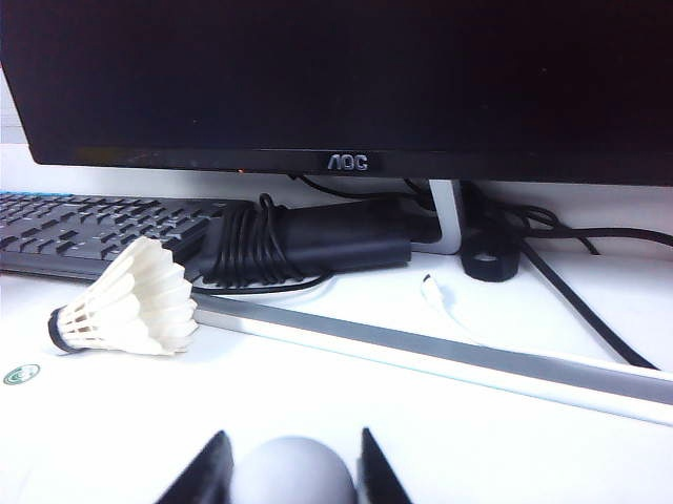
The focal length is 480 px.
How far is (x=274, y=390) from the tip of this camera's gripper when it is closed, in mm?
150

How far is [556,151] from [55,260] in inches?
13.20

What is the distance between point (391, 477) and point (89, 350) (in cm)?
25.9

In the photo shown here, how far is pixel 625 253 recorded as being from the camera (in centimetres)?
32.6

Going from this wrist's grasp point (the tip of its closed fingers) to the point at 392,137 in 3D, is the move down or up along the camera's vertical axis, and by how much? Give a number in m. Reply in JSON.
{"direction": "up", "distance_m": 0.097}

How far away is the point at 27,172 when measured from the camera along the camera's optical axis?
0.522 m

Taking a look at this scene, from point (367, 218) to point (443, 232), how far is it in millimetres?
55

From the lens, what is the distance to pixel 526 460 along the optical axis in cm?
19.0

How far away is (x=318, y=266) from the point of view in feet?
1.084

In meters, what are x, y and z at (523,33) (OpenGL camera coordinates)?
(0.078, 0.094, -0.209)

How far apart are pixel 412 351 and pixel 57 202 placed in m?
0.403

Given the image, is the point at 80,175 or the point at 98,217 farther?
the point at 80,175

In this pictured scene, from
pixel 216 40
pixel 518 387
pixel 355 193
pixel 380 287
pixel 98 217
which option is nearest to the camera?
pixel 518 387

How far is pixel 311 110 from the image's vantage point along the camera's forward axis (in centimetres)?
26.3

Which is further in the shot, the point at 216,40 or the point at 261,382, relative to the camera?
the point at 216,40

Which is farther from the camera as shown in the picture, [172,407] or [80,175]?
[80,175]

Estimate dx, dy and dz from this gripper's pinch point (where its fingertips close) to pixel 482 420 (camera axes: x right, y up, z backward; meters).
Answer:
(0.070, -0.038, -0.115)

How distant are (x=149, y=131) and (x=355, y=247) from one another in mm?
156

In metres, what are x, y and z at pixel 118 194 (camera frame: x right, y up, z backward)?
(-0.228, 0.057, -0.489)

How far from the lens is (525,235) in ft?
1.082

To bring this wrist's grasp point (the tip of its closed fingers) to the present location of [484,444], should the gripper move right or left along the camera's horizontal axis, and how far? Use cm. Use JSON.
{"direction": "right", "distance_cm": 6.8}

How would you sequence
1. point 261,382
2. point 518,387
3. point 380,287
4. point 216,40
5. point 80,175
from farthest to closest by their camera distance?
point 80,175
point 380,287
point 216,40
point 261,382
point 518,387

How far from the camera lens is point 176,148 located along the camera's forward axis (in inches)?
12.35

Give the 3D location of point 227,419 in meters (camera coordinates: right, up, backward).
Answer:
(-0.054, -0.079, -0.225)

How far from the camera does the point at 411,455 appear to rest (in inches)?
7.77

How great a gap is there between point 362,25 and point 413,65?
32 millimetres

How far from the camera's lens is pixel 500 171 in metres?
0.239
